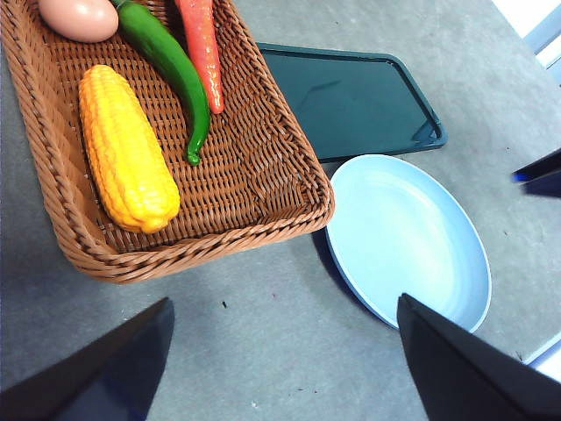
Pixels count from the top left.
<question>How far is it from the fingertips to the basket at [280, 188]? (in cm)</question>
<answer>About 22 cm</answer>
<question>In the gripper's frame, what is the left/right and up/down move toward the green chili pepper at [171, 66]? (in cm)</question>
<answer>Left by 10 cm, then up by 7 cm</answer>
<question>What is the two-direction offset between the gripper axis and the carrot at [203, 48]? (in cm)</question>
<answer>Left by 8 cm, then up by 8 cm</answer>
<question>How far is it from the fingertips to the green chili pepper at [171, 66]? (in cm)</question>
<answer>About 29 cm</answer>
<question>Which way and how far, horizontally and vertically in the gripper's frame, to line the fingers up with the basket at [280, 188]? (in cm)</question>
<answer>Left by 1 cm, then down by 3 cm</answer>
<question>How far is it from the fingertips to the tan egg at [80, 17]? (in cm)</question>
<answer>About 32 cm</answer>
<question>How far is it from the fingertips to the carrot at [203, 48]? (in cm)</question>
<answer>About 31 cm</answer>
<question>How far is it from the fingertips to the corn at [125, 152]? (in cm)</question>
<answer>About 19 cm</answer>
